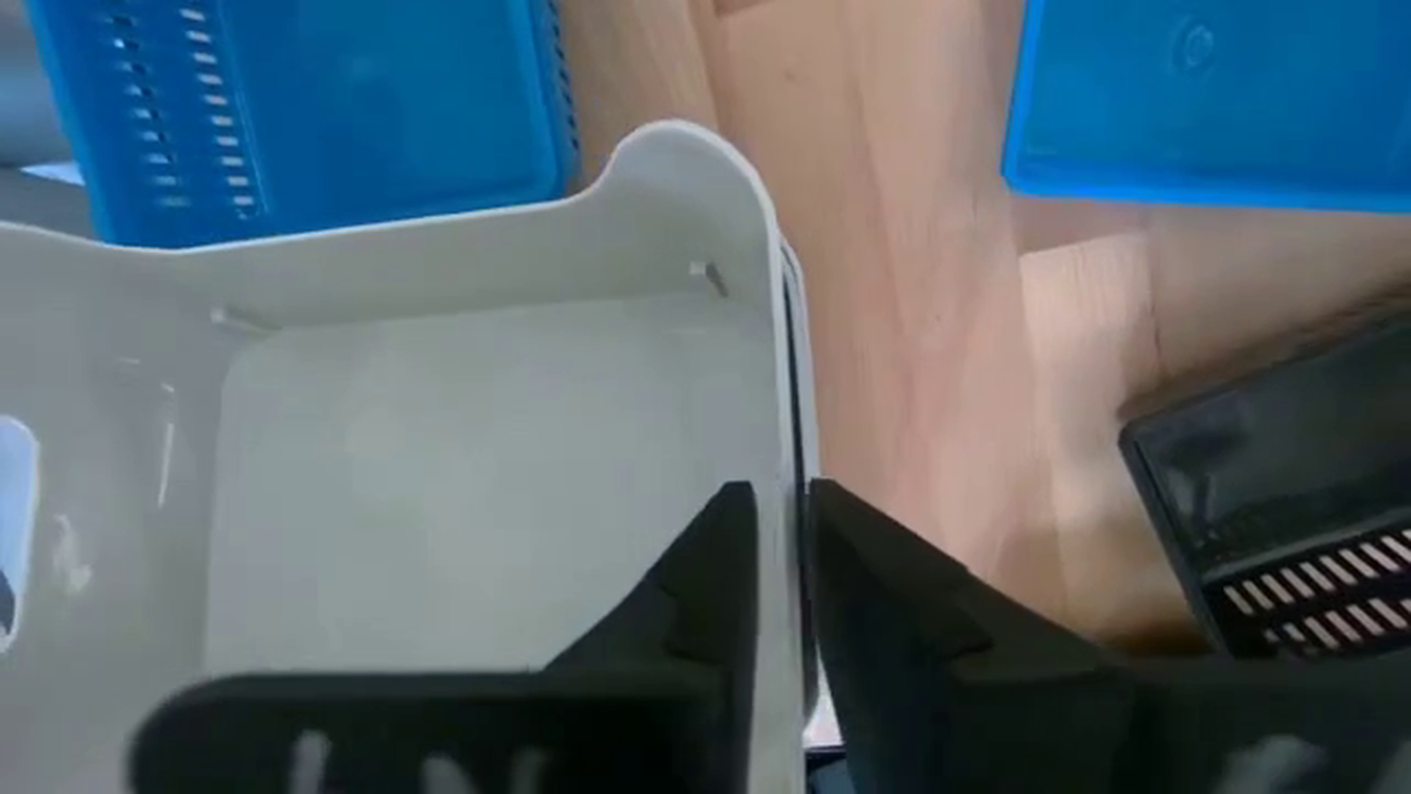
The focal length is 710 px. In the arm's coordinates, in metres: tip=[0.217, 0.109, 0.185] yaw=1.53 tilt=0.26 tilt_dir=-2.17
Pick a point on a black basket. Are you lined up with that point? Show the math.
Black basket: at (1271, 464)
Spot straight below the gripper: (835, 341)
Error right in the picture ≈ 0.170 m
Error up in the picture ≈ -0.043 m
Picture right, in the arm's axes = (cos(yaw), sin(yaw)) = (cos(1.53), sin(1.53)) = (0.041, 0.999)
Picture up, in the arm's axes = (-sin(yaw), cos(yaw)) = (-0.999, 0.041)
Move = error right * picture right + error up * picture up = 0.170 * (0.041, 0.999) + (-0.043) * (-0.999, 0.041) = (0.050, 0.168) m
Goal = tip + move = (0.217, 0.109) + (0.050, 0.168) = (0.267, 0.277) m
Length of the move = sqrt(0.050^2 + 0.168^2) = 0.175 m
Lined up (within 0.02 m)? 0.175 >= 0.02, so no
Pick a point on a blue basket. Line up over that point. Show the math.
Blue basket: at (276, 117)
Spot straight below the gripper: (835, 341)
Error right in the picture ≈ -0.237 m
Error up in the picture ≈ 0.092 m
Picture right, in the arm's axes = (cos(yaw), sin(yaw)) = (cos(1.53), sin(1.53)) = (0.041, 0.999)
Picture up, in the arm's axes = (-sin(yaw), cos(yaw)) = (-0.999, 0.041)
Move = error right * picture right + error up * picture up = -0.237 * (0.041, 0.999) + 0.092 * (-0.999, 0.041) = (-0.102, -0.233) m
Goal = tip + move = (0.217, 0.109) + (-0.102, -0.233) = (0.115, -0.124) m
Length of the move = sqrt((-0.102)^2 + (-0.233)^2) = 0.254 m
Lined up before the move (within 0.02 m)? 0.254 >= 0.02, so no
